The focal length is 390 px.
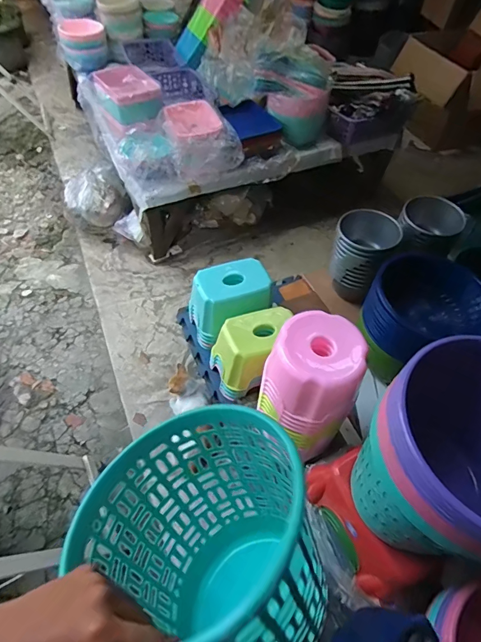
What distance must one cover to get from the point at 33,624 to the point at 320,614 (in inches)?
11.22

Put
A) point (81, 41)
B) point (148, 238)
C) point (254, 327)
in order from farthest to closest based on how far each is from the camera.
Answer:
point (81, 41), point (148, 238), point (254, 327)

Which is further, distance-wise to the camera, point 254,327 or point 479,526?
point 254,327

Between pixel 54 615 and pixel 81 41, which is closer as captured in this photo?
pixel 54 615

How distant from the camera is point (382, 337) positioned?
107.4cm

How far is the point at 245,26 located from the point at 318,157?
0.769m

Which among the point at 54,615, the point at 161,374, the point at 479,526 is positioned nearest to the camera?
the point at 54,615

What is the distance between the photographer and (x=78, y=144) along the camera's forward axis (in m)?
2.539

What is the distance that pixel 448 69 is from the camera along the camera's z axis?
7.342 feet

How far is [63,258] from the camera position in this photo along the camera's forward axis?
204.1cm

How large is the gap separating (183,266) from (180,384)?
0.712m

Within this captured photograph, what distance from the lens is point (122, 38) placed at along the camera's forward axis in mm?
2190

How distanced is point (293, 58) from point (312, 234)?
2.728 ft

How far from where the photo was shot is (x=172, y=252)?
6.835 ft

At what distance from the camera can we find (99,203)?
1.963 m

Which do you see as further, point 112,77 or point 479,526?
point 112,77

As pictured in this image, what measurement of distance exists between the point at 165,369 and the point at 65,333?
1.686 ft

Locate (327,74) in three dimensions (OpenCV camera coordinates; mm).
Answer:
(399, -1125, 1788)

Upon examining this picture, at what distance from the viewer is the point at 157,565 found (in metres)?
0.502

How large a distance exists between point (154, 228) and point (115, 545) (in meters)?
1.615

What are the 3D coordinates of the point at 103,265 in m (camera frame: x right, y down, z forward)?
(-0.712, -0.290, 2.029)

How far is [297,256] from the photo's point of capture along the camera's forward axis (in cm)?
211.3

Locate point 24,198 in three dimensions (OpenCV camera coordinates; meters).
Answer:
(-1.264, -0.713, 2.285)
